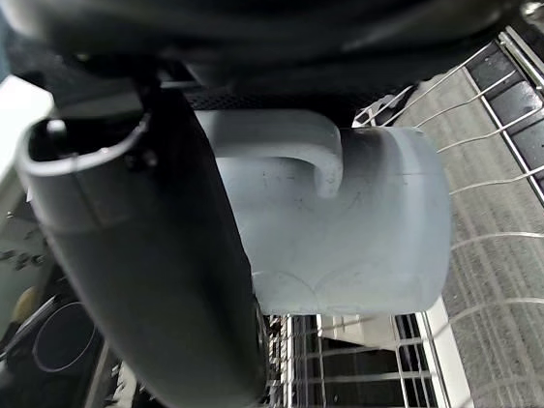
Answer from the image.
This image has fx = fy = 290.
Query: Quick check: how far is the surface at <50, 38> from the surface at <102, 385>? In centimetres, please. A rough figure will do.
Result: Approximately 29 cm.
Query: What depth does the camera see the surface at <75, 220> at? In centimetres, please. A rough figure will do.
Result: Approximately 4 cm.
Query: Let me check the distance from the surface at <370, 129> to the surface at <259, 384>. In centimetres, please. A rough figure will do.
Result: Approximately 9 cm.
